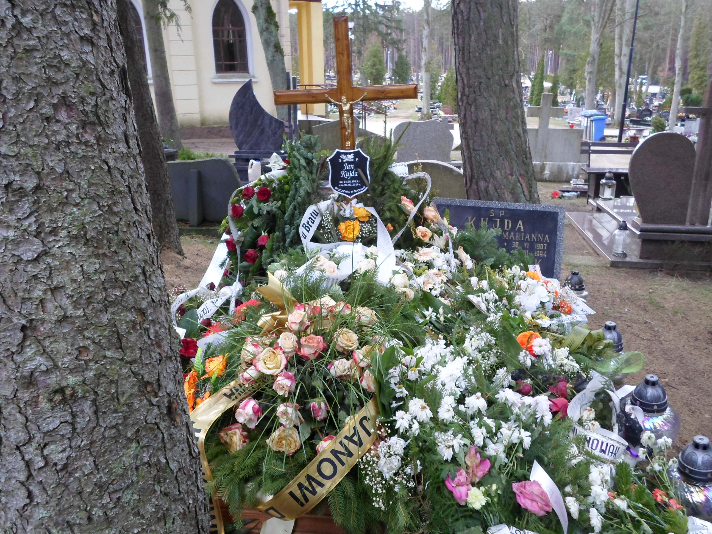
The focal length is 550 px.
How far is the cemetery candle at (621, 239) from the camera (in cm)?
450.0
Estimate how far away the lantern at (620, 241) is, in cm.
450.0
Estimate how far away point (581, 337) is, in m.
2.350
